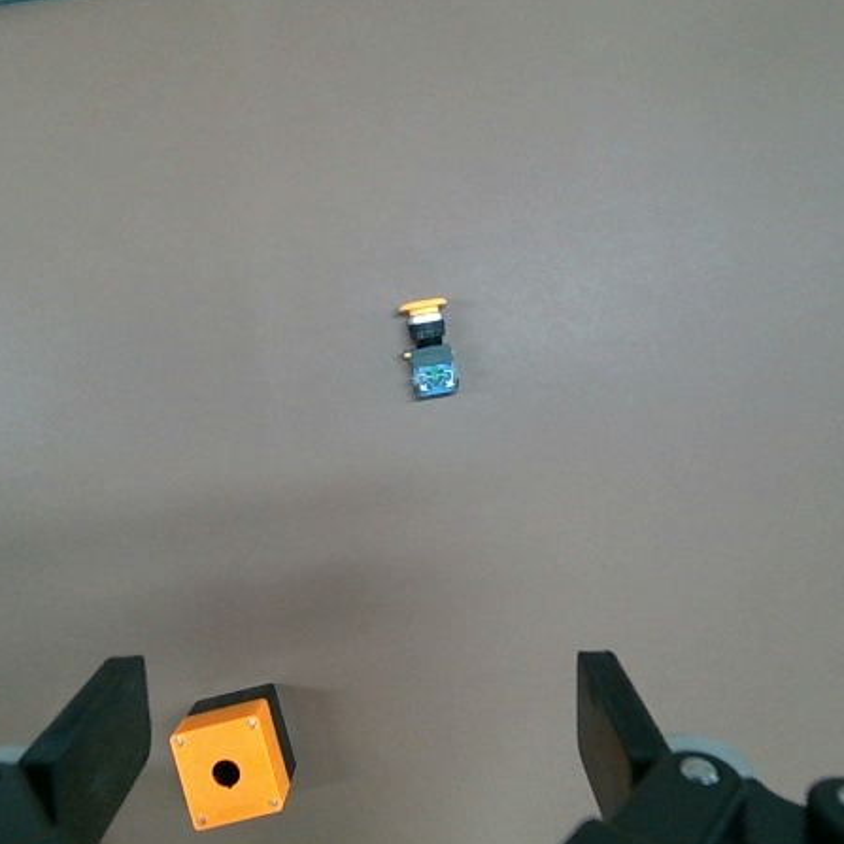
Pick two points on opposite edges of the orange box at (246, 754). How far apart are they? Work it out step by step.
True span ≈ 8.6 cm
Edge pixels: (179, 771), (289, 744)
Apparent span = √((289 - 179)² + (771 - 744)²) = 113 px
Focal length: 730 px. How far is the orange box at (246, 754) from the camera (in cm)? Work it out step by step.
Distance from the camera = focal length × true span / apparent span = 730 × 8.6 / 113 = 55.6 cm
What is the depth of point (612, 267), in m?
0.601
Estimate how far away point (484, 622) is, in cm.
61.3
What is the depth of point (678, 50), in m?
0.593
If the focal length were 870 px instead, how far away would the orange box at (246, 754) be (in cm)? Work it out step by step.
Distance from the camera = focal length × true span / apparent span = 870 × 8.6 / 113 = 66.2 cm
